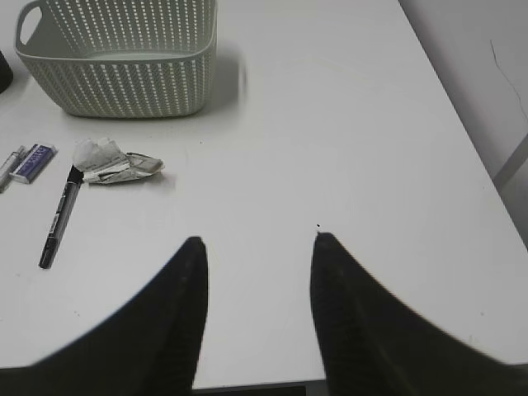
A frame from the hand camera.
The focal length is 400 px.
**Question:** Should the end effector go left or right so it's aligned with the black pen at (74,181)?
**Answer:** left

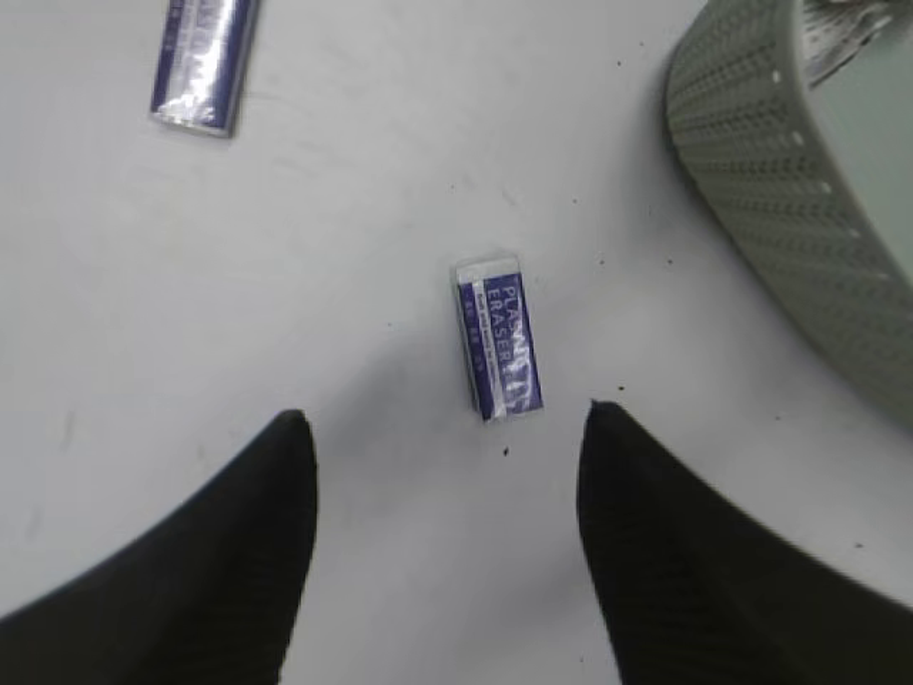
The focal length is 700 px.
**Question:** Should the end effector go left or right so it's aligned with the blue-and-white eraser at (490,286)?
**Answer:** right

